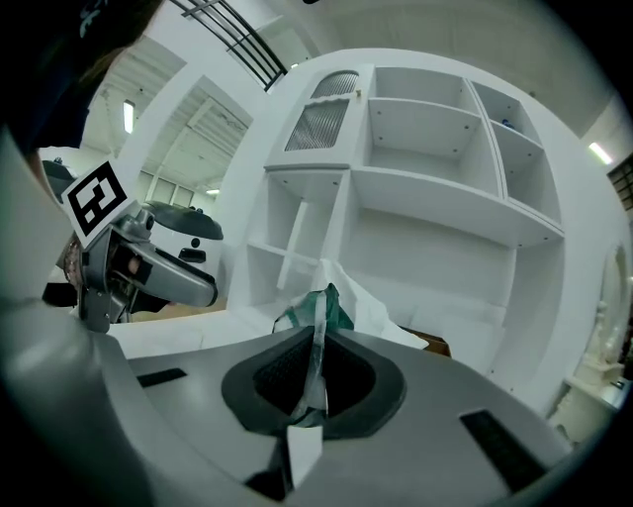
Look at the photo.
Input: How far back from the lens is the wrapper at 326,309? Report lengths in centimeters. Digits only.
Output: 10.6
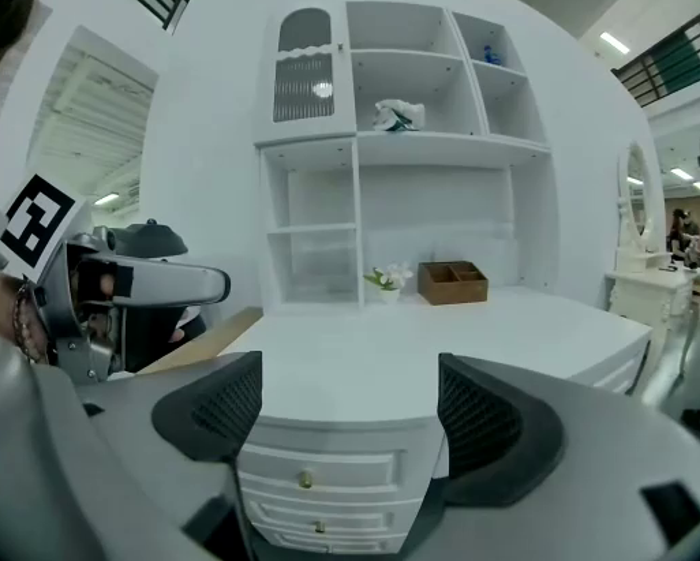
Input: How far back from the lens is the point at 502,279? Report lengths in centimeters. Digits only.
Output: 75.5
